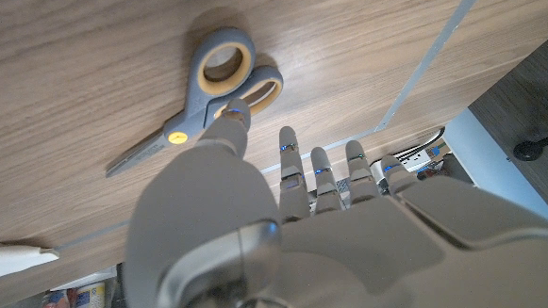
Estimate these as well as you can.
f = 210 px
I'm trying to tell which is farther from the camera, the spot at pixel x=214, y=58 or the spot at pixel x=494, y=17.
the spot at pixel x=494, y=17
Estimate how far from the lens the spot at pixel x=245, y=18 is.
approx. 0.141 meters
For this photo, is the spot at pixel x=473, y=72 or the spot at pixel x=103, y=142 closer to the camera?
the spot at pixel x=103, y=142
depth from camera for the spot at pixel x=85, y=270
approx. 0.527 meters
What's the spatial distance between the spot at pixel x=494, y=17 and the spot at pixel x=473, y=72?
approx. 0.112 meters
